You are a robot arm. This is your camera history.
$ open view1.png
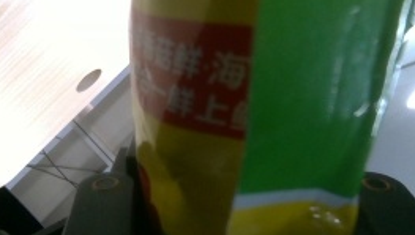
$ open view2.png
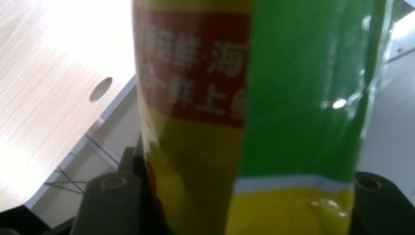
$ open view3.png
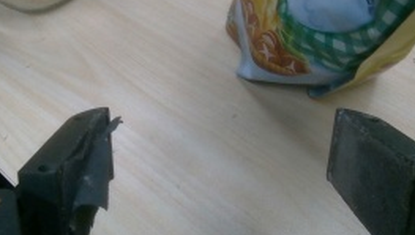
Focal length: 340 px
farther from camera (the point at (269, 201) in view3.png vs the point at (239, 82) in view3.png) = point at (239, 82) in view3.png
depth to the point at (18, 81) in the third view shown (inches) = 7.0
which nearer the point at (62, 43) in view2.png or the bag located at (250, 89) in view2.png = bag located at (250, 89) in view2.png
